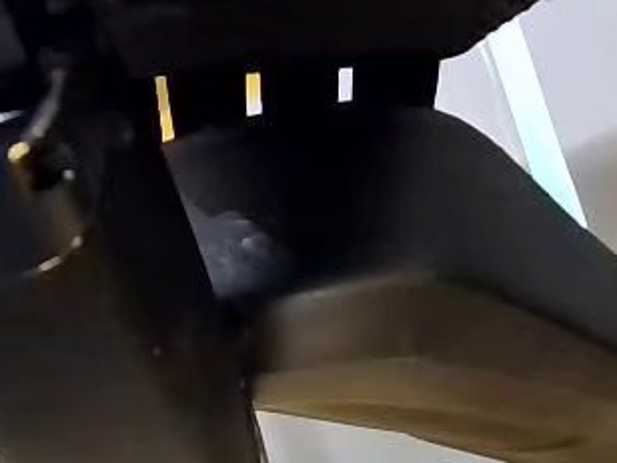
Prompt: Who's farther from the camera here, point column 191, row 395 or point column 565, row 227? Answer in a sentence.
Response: Measured from the camera, the farther of point column 191, row 395 and point column 565, row 227 is point column 565, row 227.

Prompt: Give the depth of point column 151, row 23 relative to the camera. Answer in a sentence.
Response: Seen from the camera, point column 151, row 23 lies at a depth of 5.8 centimeters.

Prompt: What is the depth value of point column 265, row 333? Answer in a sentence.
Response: The camera sees point column 265, row 333 at a depth of 8.4 centimeters.

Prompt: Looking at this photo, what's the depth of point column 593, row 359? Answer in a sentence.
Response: The depth of point column 593, row 359 is 11.4 centimeters.

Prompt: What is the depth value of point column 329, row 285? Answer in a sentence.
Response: Looking through the camera, point column 329, row 285 is about 8.5 centimeters away.

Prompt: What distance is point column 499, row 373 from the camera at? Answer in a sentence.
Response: From the viewpoint of this photo, point column 499, row 373 is 10.3 centimeters away.

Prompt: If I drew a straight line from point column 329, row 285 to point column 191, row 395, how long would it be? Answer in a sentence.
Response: The vector from point column 329, row 285 to point column 191, row 395 has a length of 2.5 centimeters.

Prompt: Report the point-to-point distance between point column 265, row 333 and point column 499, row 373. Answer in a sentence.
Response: Measured in 3D, the distance from point column 265, row 333 to point column 499, row 373 is 4.3 centimeters.

